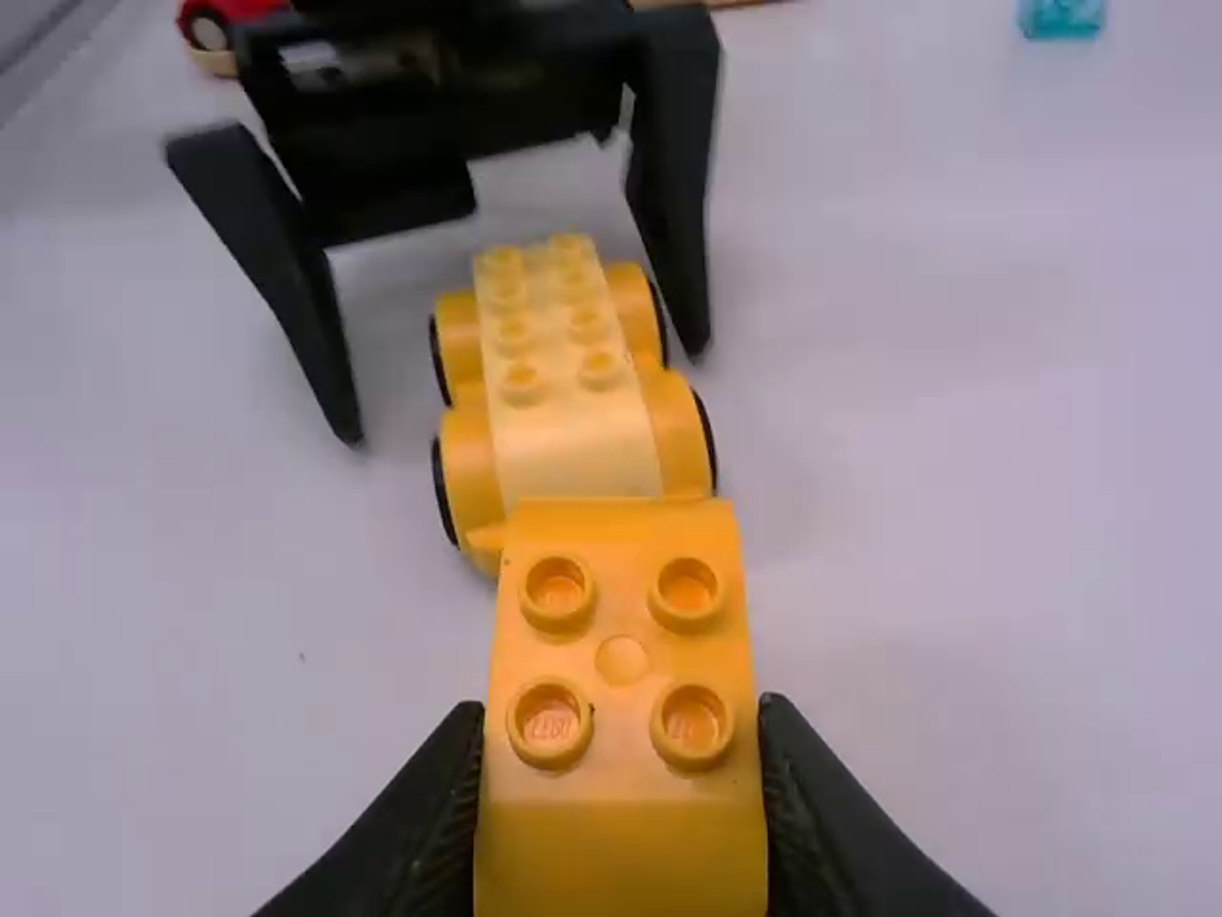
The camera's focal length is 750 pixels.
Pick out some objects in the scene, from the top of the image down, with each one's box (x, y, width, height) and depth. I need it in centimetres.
yellow toy car base: [433, 235, 283, 338], 15.8 cm
yellow toy car base: [475, 501, 293, 416], 8.3 cm

